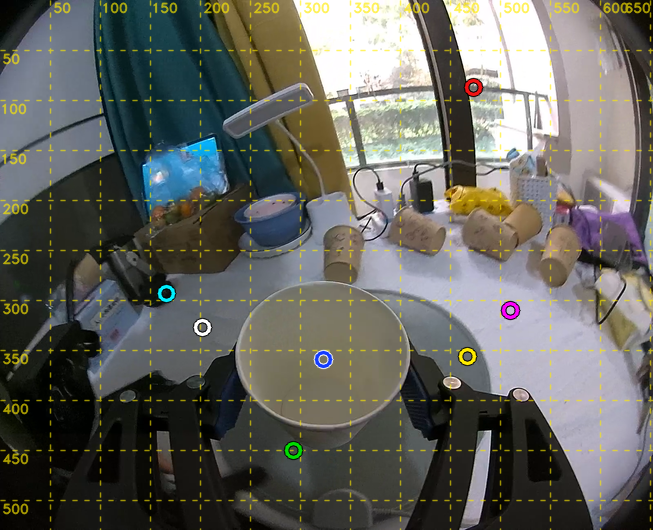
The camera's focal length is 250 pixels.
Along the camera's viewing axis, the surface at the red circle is 144 cm out.
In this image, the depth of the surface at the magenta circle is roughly 27 cm.
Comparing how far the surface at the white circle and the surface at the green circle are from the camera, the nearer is the surface at the green circle.
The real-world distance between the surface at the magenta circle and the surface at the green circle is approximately 32 cm.
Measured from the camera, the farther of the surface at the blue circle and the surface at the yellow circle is the surface at the yellow circle.
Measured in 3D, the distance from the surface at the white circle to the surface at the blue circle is 34 cm.
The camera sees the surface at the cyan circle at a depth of 49 cm.
